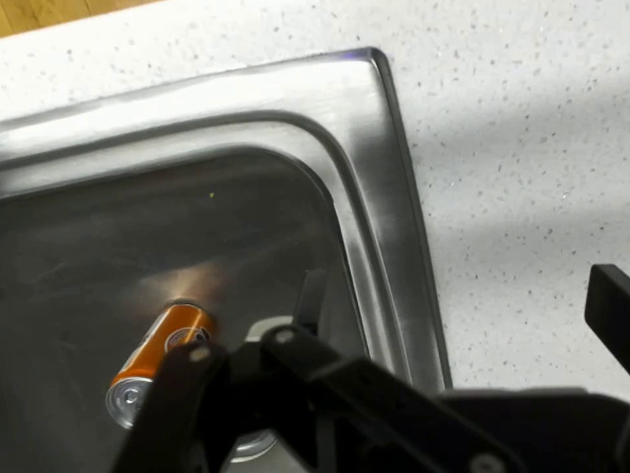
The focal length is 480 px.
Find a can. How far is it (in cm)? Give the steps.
Position in the image: (163, 338)
Edge pixels: (109, 413), (200, 308)
Span in the image = sqrt((200 - 109)^2 + (413 - 308)^2) = 139 px
Actual span: about 11.2 cm
Distance from the camera = focal length * actual span / span in the image = 480 * 11.2 / 139 = 38.7 cm
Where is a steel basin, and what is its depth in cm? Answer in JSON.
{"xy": [238, 243], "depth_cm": 42.7}
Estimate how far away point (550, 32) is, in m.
0.250
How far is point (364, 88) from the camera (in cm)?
25.6
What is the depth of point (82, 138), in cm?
26.8
